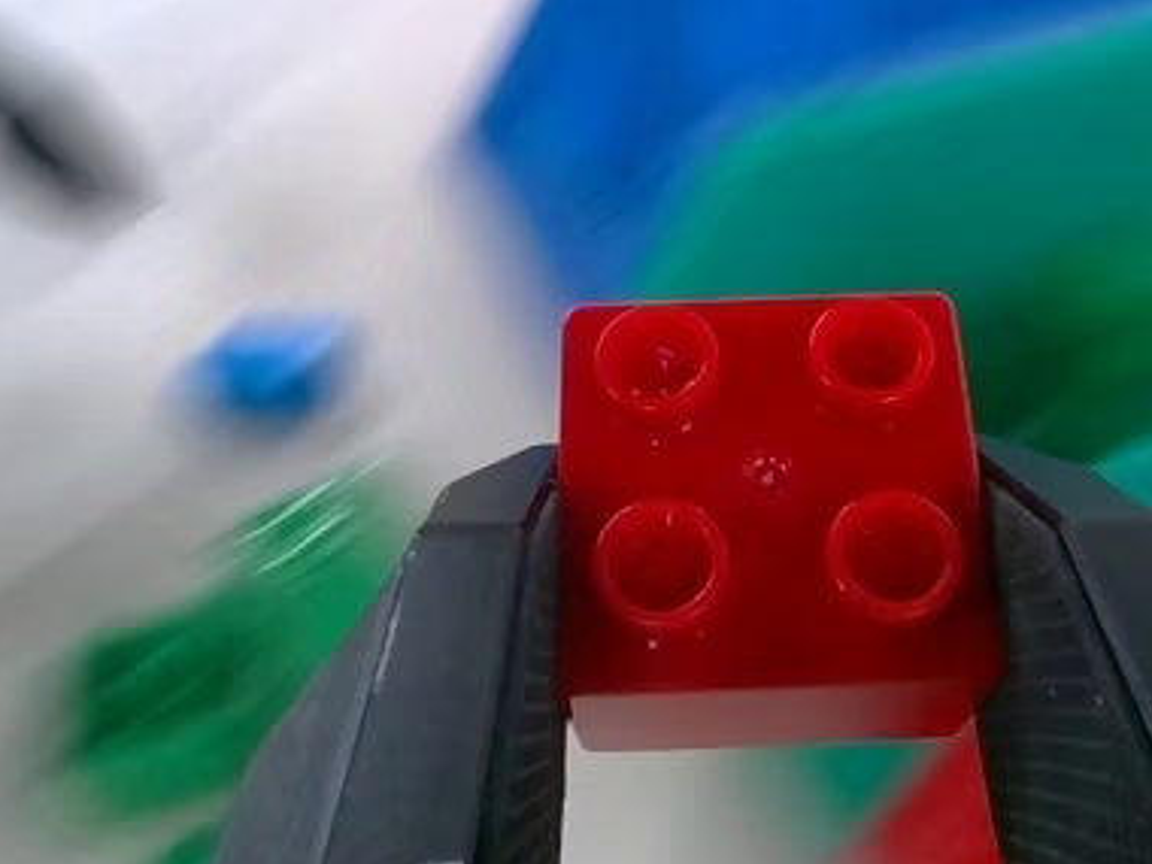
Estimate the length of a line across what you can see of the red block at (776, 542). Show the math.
Physical size ~ 3.4 cm
Edge pixels: (767, 300), (785, 742)
Size in the image = sqrt((785 - 767)**2 + (742 - 300)**2) = 442 px
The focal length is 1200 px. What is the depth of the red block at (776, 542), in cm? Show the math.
Distance from the camera = focal length * physical size / size in the image = 1200 * 3.4 / 442 = 9.2 cm
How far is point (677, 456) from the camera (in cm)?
9.1
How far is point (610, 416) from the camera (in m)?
0.09
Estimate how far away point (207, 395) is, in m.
0.29
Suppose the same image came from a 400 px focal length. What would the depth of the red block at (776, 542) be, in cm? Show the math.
Distance from the camera = focal length * physical size / size in the image = 400 * 3.4 / 442 = 3.1 cm
